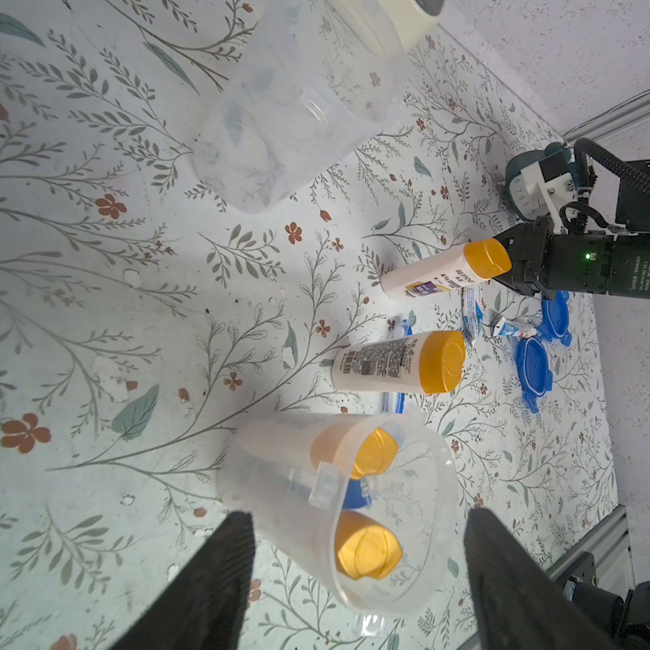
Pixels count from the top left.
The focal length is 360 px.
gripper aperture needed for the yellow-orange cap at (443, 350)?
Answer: 29 millimetres.
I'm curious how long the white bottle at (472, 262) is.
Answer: 115 millimetres.
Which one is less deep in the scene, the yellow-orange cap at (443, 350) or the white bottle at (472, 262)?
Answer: The yellow-orange cap.
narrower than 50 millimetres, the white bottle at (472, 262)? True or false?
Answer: True.
